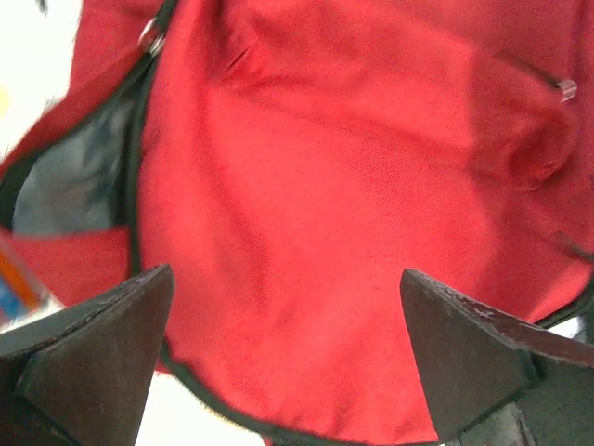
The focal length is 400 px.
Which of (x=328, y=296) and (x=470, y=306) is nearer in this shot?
(x=470, y=306)

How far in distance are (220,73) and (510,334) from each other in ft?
0.606

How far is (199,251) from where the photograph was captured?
20.0 centimetres

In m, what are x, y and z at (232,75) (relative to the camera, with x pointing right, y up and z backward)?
(-0.034, 0.078, -0.212)

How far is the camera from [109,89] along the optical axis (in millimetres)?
203

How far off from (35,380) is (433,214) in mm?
227

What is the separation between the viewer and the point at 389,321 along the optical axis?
237 millimetres

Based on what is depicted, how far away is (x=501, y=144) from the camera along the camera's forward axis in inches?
10.05

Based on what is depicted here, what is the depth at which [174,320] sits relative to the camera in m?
0.199

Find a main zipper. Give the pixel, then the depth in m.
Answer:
(136,158), 0.201 m

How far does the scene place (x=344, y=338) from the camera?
228 mm

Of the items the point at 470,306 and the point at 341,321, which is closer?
the point at 470,306

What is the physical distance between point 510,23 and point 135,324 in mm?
294

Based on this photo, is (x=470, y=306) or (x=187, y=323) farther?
(x=187, y=323)

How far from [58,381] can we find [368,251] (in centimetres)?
18.3

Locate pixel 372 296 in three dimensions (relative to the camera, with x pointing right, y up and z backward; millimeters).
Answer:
(44, -43, -235)

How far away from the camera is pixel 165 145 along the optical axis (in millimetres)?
196

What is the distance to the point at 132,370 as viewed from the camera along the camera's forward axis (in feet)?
0.368
